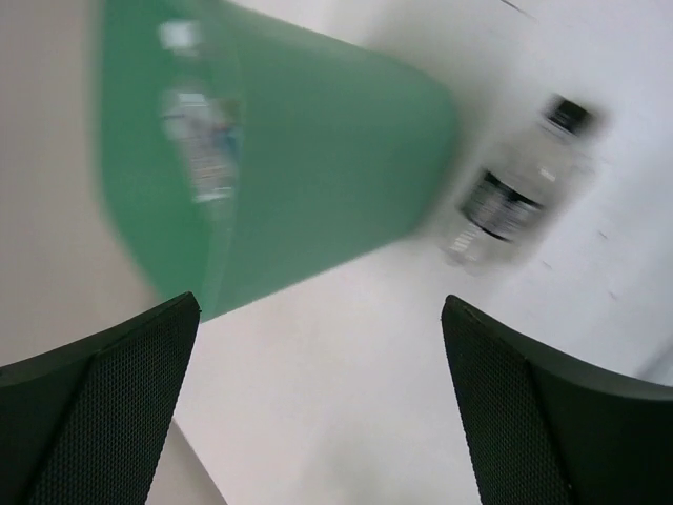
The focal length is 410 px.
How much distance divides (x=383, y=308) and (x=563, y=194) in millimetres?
237

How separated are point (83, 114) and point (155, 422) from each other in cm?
64.2

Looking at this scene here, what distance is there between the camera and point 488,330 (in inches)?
4.27

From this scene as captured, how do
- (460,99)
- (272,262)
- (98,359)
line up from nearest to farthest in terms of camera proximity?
(98,359) < (272,262) < (460,99)

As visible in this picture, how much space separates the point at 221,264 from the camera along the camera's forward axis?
0.246m

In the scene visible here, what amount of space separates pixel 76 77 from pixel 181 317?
0.603 m

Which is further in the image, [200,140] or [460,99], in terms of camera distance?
[460,99]

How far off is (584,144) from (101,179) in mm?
411

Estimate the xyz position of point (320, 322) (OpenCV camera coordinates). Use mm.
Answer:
(-23, 90, 585)

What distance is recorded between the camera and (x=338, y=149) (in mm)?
270

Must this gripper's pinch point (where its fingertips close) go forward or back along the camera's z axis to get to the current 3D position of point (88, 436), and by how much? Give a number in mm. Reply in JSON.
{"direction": "back", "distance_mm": 63}

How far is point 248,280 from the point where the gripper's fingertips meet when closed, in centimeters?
13.9

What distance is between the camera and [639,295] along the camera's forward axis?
0.321 m

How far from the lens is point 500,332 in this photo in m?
0.107

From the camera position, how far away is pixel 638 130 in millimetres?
302

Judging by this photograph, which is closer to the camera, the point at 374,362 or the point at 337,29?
the point at 337,29

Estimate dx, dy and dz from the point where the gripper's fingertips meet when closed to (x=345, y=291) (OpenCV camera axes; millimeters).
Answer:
(18, 27, 390)

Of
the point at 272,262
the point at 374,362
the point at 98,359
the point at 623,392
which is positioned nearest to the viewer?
the point at 623,392

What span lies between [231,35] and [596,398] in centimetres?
22.4

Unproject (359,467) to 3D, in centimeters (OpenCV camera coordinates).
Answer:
(3.2, 30.0, 58.9)

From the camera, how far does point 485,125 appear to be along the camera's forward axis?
37.7 cm

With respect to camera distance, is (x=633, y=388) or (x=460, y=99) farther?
(x=460, y=99)

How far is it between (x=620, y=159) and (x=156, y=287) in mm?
374

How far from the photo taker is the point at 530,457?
8.3cm

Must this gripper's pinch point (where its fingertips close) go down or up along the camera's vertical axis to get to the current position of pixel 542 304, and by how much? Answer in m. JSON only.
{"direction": "down", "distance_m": 0.025}

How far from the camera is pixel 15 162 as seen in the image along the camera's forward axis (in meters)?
0.583

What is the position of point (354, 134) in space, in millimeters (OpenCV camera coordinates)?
(12, -84, 276)
